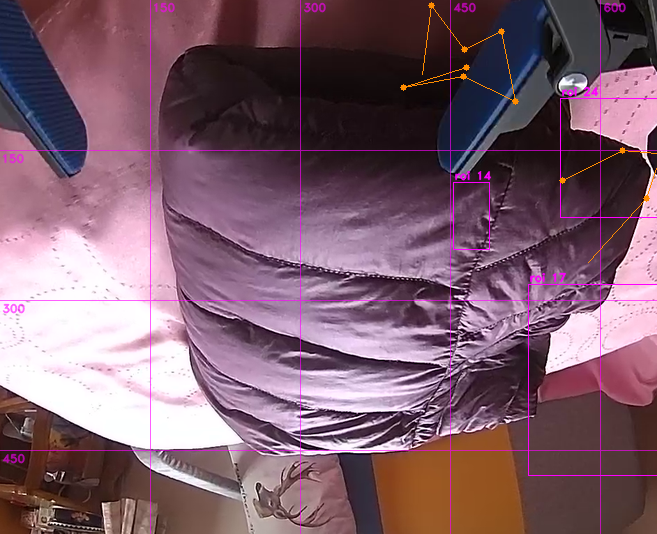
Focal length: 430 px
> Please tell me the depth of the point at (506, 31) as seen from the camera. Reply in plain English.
Looks like 0.077 m.
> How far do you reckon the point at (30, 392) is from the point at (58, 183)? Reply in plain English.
Roughly 0.371 m.
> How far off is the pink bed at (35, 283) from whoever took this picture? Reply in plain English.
Estimated at 0.282 m.
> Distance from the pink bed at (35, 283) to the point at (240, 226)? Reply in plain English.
I get 0.233 m.
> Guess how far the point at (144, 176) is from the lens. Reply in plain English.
Close to 0.231 m.
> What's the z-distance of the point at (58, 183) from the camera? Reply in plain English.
It's roughly 0.227 m from the lens.
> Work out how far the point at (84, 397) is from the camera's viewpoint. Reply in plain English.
About 0.456 m from the camera.
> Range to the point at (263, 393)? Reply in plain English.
Looks like 0.266 m.
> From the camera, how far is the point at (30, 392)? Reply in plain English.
Approximately 0.439 m.
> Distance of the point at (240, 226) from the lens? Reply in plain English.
That's 0.158 m.
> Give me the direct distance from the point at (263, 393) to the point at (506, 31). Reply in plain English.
Around 0.244 m, point to point.
